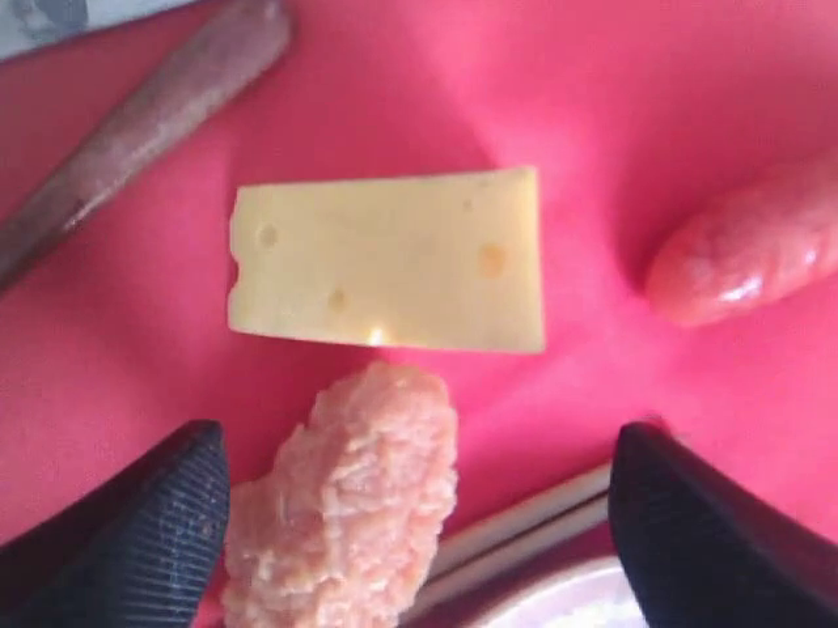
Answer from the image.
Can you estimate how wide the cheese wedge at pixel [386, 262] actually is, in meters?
0.031 meters.
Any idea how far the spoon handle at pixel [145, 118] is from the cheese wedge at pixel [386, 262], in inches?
2.3 inches.
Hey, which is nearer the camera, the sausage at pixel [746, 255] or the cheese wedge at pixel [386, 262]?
The cheese wedge.
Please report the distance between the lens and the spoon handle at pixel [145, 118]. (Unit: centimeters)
13.2 centimeters.
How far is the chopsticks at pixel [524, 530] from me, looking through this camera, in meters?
0.149 meters.
